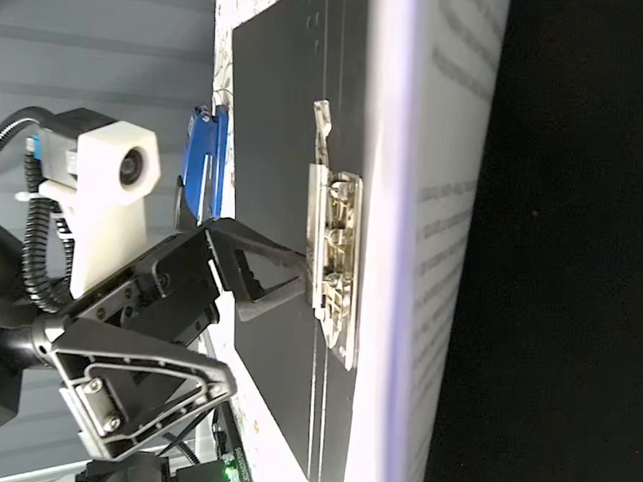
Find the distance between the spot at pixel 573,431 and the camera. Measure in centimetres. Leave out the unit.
13.1
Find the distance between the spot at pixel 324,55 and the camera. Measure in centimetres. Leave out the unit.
29.2
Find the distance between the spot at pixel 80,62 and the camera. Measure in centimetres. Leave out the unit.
61.1
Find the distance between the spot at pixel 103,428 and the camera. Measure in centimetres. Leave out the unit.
23.9
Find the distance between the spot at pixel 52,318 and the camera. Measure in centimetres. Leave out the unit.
25.5
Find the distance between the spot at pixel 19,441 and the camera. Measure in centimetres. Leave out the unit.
77.9
